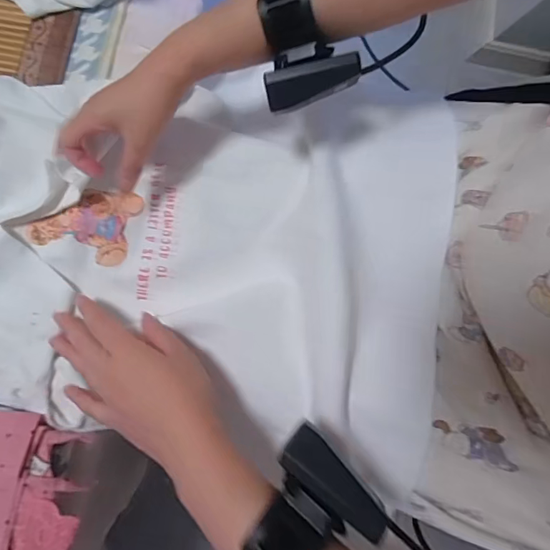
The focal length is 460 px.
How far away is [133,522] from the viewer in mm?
848

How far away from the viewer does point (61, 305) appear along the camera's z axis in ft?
1.36

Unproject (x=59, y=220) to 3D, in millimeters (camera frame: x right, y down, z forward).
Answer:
(-216, -54, 423)

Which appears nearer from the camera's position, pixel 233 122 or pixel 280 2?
pixel 280 2

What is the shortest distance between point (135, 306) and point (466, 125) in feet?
1.14

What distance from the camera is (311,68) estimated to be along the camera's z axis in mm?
322

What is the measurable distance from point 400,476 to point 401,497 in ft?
0.07

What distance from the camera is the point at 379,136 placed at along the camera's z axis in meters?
0.43

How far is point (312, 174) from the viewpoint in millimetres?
432

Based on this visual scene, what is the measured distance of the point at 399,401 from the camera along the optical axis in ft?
1.35

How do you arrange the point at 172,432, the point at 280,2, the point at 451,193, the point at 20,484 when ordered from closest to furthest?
the point at 280,2, the point at 172,432, the point at 20,484, the point at 451,193

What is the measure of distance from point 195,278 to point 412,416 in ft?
0.68

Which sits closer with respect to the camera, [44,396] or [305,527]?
[305,527]

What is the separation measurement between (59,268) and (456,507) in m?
0.39

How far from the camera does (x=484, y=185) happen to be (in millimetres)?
413

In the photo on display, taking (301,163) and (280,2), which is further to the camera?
(301,163)

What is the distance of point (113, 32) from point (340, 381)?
415mm

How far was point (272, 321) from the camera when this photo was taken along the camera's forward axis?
1.398ft

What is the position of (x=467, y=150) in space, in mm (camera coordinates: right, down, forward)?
(165, -114, 425)

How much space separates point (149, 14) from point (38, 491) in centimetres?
47.5

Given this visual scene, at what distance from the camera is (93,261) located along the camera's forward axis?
43.1 cm

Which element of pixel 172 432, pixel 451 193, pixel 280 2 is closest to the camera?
pixel 280 2

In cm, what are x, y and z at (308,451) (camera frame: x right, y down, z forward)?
(1.7, 11.0, 33.2)
